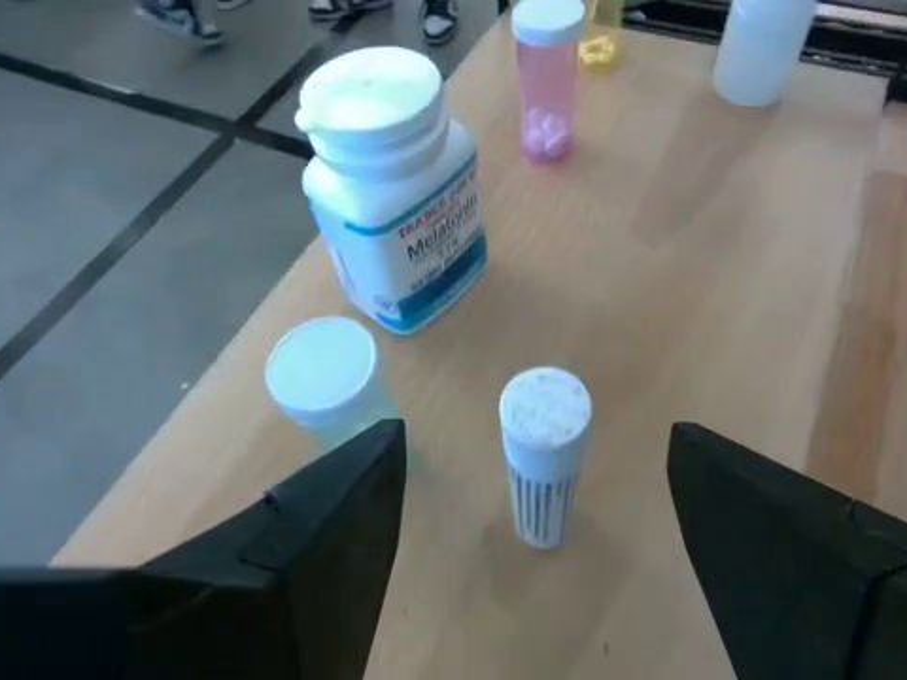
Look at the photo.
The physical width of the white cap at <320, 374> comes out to 3 centimeters.
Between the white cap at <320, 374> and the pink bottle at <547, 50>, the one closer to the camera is the white cap.
